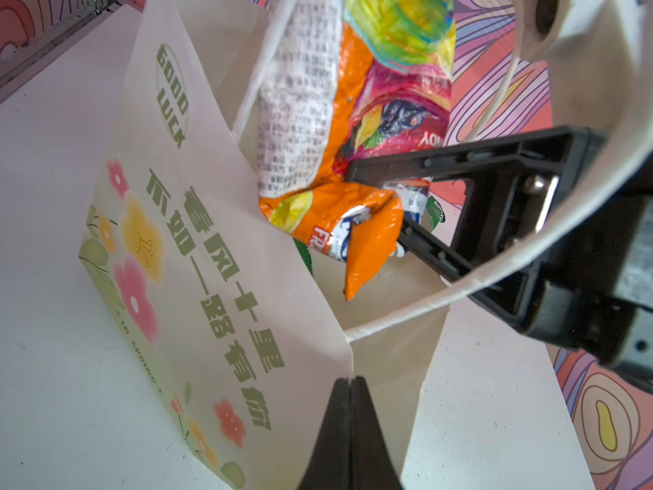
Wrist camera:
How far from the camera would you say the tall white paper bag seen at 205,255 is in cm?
Somewhere near 12.6 cm.
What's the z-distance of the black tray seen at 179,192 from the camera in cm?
This photo doesn't show any black tray.
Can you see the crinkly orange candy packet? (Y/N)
Y
